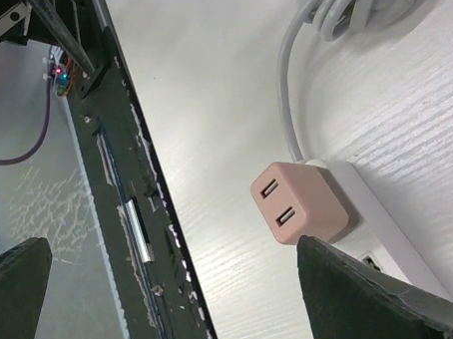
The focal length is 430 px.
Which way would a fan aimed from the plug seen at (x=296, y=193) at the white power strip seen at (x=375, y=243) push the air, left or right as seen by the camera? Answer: right
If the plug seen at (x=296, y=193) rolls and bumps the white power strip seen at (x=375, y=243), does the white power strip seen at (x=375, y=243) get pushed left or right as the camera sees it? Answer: right
